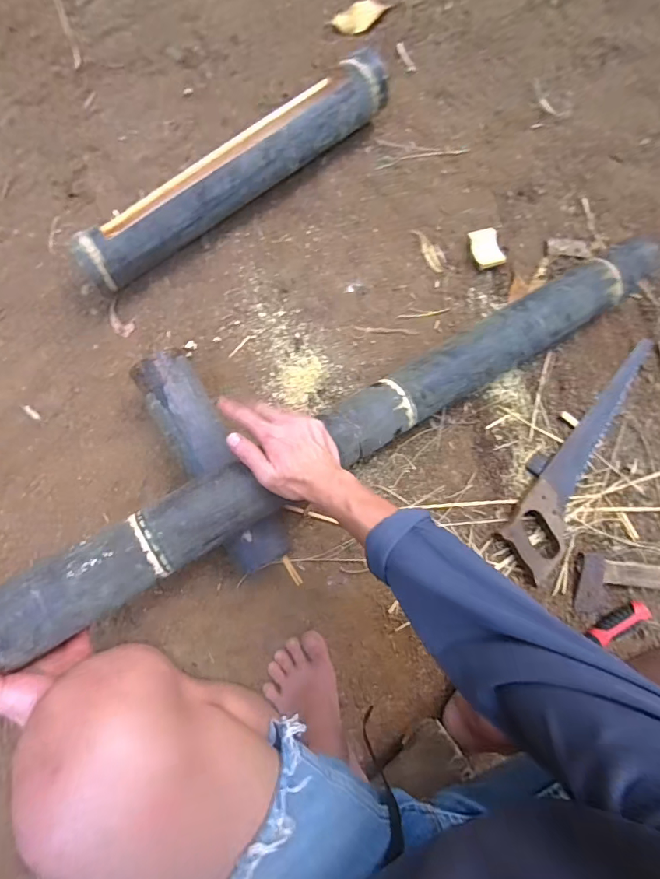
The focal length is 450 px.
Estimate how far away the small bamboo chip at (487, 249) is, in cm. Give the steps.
Opposite edges: (480, 229), (492, 268)
Physical size ≈ 6.4 cm
Size in the image = √((492 - 480)² + (268 - 229)²) = 41 px
Distance = focal length · physical size / size in the image = 450 · 6.4 / 41 = 70.2 cm
